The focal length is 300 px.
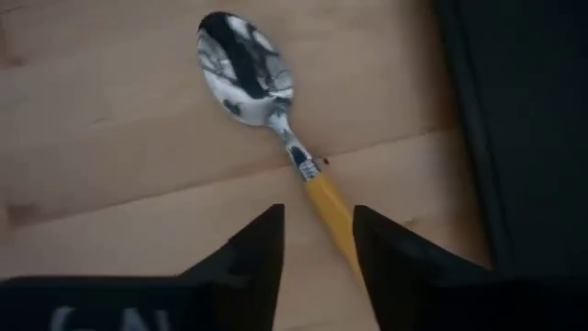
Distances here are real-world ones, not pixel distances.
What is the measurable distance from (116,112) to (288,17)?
11.1 cm

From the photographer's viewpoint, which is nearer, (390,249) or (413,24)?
(390,249)

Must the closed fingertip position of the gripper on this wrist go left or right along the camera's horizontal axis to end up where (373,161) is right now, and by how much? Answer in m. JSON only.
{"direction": "right", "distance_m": 0.034}

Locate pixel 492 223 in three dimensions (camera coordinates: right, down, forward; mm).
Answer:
(100, 28, 150)

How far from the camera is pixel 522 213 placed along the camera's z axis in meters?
0.169

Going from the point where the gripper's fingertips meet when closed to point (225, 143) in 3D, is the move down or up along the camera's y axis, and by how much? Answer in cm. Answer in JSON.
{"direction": "up", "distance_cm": 3.3}

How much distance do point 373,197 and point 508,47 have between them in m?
0.113

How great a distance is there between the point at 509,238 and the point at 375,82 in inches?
4.46

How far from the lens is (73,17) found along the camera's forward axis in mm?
164

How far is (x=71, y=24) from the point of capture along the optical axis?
0.164 metres

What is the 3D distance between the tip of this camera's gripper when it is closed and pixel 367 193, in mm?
69

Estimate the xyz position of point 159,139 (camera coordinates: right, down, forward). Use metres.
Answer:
(-0.078, -0.017, 0.168)

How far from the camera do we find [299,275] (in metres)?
0.174

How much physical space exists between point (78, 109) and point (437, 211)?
0.214 meters

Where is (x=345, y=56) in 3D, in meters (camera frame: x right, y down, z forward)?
(0.028, -0.063, 0.167)

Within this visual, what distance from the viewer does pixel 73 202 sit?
170mm

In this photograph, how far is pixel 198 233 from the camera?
0.564 ft

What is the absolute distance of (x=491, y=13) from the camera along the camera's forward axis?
16.4 centimetres

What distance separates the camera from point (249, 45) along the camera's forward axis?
0.152 meters

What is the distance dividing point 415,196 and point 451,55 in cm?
7.7

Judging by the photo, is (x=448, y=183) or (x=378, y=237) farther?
(x=448, y=183)

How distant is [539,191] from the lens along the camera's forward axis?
0.553 feet

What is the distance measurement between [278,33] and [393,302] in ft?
0.481

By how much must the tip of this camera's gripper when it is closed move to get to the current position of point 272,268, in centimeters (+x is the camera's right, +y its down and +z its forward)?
(-1.6, 0.7, -3.1)

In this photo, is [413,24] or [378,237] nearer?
[378,237]
